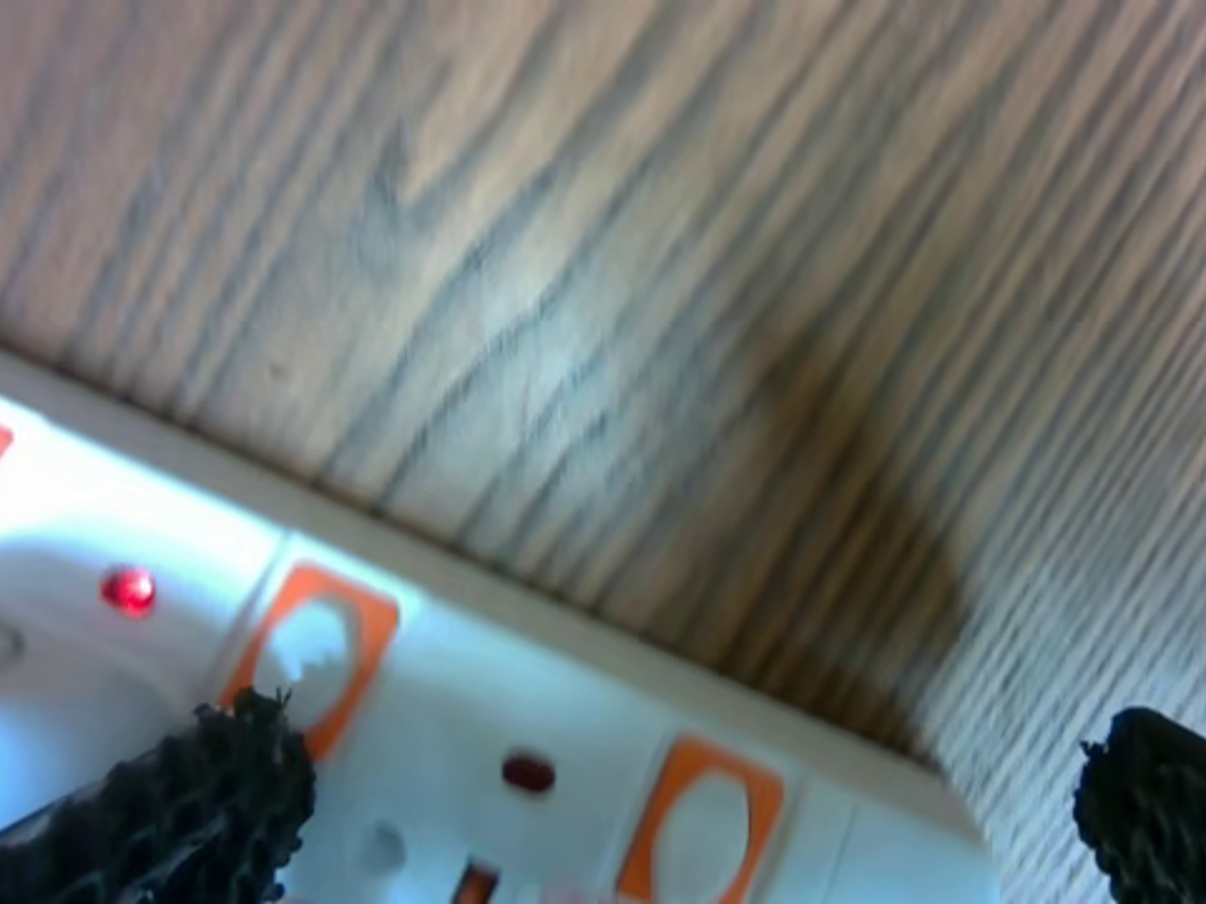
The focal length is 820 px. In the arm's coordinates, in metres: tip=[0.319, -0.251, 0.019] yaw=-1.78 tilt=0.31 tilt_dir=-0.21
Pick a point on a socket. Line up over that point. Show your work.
Socket: at (66, 664)
Spot straight below the gripper: (710, 703)
Gap right in the picture ≈ -0.066 m
Gap up in the picture ≈ 0.014 m
Picture right, in the arm's axes = (cos(yaw), sin(yaw)) = (cos(-1.78), sin(-1.78)) = (-0.208, -0.978)
Picture up, in the arm's axes = (-sin(yaw), cos(yaw)) = (0.978, -0.208)
Move = gap right × picture right + gap up × picture up = -0.066 × (-0.208, -0.978) + 0.014 × (0.978, -0.208) = (0.027, 0.062) m
New position = tip + move = (0.319, -0.251) + (0.027, 0.062) = (0.346, -0.189) m
Distance to move = √(0.027² + 0.062²) = 0.068 m
Already lined up (within 0.02 m)? 0.068 ≥ 0.02, so no
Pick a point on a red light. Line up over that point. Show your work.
Red light: at (129, 591)
Spot straight below the gripper: (710, 703)
Gap right in the picture ≈ -0.072 m
Gap up in the picture ≈ 0.015 m
Picture right, in the arm's axes = (cos(yaw), sin(yaw)) = (cos(-1.78), sin(-1.78)) = (-0.208, -0.978)
Picture up, in the arm's axes = (-sin(yaw), cos(yaw)) = (0.978, -0.208)
Move = gap right × picture right + gap up × picture up = -0.072 × (-0.208, -0.978) + 0.015 × (0.978, -0.208) = (0.030, 0.067) m
New position = tip + move = (0.319, -0.251) + (0.030, 0.067) = (0.349, -0.184) m
Distance to move = √(0.030² + 0.067²) = 0.073 m
Already lined up (within 0.02 m)? 0.073 ≥ 0.02, so no
